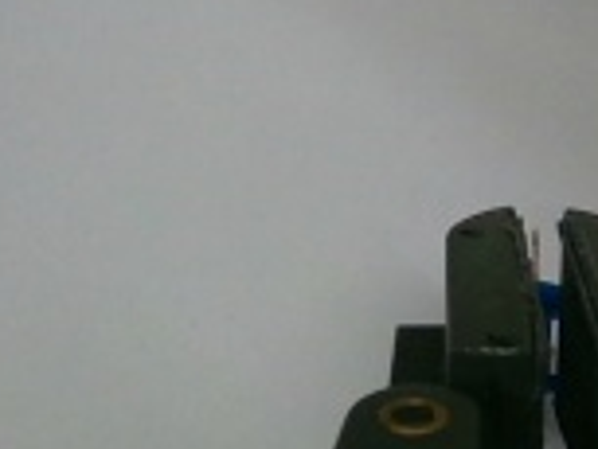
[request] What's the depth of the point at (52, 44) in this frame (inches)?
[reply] 6.5 inches
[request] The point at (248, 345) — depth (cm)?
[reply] 12.6 centimetres
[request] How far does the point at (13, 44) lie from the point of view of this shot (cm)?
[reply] 16.6 centimetres
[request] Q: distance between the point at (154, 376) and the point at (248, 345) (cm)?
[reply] 1.4 centimetres
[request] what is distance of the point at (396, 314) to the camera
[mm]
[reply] 123 millimetres
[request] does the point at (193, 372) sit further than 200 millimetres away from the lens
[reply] no
